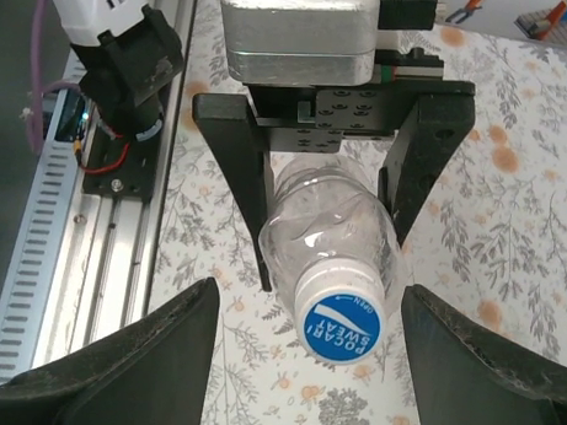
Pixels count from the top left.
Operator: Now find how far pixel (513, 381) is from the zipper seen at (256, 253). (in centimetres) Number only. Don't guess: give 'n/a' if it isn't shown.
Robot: n/a
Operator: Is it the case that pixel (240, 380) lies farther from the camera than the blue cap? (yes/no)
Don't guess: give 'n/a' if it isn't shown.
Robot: yes
